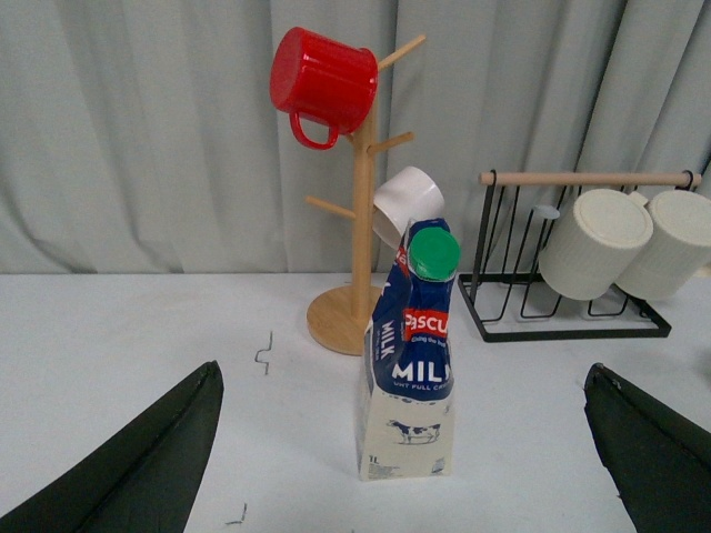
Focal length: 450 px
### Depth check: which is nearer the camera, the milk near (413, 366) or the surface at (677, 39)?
That's the milk near (413, 366).

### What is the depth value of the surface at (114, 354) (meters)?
Somewhere near 0.482 meters.

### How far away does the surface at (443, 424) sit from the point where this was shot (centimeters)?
Looks like 30.6 centimeters.

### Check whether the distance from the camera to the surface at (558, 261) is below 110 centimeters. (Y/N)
Y.

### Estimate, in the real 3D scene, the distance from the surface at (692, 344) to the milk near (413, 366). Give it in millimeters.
The distance is about 430 millimeters.

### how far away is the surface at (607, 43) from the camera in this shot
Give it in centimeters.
About 47.2 centimeters from the camera.

